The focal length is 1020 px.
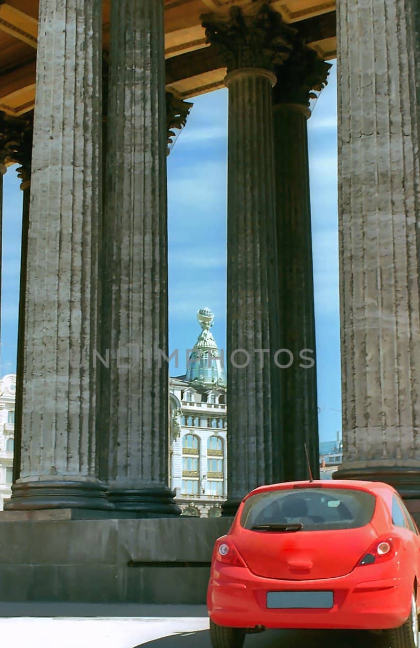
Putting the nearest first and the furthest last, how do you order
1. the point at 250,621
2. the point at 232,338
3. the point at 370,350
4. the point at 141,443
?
1. the point at 250,621
2. the point at 370,350
3. the point at 141,443
4. the point at 232,338

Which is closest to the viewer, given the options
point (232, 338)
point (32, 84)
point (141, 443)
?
point (141, 443)

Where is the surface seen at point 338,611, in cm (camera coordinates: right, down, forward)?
(132, 297, 1043)

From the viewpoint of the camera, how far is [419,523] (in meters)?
17.0

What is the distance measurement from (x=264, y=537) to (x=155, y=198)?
51.9 feet

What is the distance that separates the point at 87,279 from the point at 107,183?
4.55 metres

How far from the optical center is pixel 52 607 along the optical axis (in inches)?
738

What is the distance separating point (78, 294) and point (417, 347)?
755 cm

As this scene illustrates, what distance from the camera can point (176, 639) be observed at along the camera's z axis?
12805mm

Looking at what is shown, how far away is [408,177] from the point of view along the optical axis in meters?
19.9

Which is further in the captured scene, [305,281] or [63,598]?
[305,281]

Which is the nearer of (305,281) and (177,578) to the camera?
(177,578)

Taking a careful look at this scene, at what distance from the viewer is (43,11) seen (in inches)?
939

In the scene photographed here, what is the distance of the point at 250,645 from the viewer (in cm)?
1243

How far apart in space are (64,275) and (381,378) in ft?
24.6

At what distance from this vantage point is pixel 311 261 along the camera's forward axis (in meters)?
35.6

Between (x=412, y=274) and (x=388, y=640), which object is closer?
(x=388, y=640)

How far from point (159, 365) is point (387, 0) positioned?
999cm

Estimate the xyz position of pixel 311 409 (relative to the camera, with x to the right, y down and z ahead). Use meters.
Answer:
(3.38, 2.88, 34.06)

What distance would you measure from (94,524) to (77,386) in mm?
3289

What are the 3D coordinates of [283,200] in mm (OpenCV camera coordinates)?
(2554, -4278, 35427)

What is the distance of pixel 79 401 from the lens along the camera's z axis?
2188 cm

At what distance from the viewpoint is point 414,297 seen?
1932 centimetres
